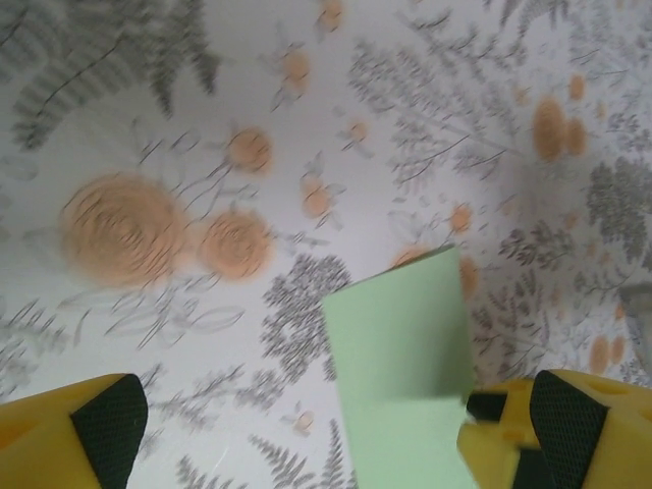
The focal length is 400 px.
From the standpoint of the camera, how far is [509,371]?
0.928 ft

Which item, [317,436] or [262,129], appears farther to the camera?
[317,436]

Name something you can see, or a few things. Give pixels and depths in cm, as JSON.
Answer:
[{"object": "paper", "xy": [402, 357], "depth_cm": 22.2}]

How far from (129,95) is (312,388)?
14.5cm

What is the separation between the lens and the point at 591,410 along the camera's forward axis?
7.3cm

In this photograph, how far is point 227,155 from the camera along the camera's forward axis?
0.160 m

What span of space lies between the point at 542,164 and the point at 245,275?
241 millimetres

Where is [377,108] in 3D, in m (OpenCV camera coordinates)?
(0.024, -0.069, 0.201)

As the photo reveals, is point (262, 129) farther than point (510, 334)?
No

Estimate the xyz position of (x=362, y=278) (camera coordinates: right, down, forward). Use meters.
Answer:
(0.017, 0.017, 0.202)

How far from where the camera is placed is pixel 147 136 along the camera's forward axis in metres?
0.143

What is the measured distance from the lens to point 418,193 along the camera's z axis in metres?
0.221

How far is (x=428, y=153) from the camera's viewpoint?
0.734 ft

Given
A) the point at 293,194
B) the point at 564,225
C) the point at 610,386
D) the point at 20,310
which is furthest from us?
the point at 564,225

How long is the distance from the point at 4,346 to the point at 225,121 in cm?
10.7

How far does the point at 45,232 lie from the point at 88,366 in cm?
4.8

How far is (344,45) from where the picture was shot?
0.188 metres

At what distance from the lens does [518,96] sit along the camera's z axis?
26.9 cm
